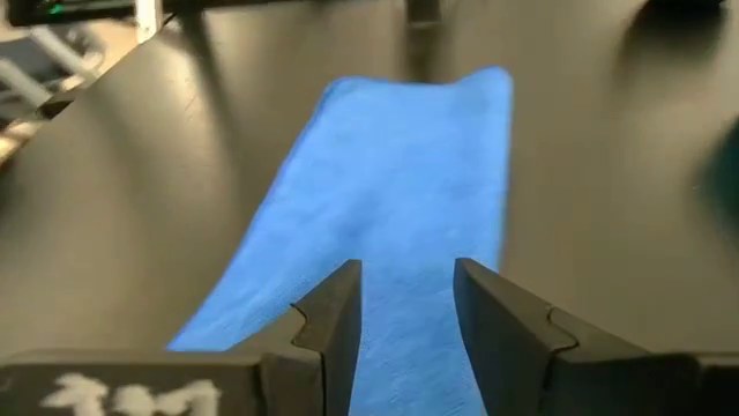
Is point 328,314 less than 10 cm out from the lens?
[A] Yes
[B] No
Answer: A
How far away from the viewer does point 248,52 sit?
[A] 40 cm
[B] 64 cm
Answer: A
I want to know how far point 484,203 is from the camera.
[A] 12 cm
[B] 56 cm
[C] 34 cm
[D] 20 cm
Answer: D
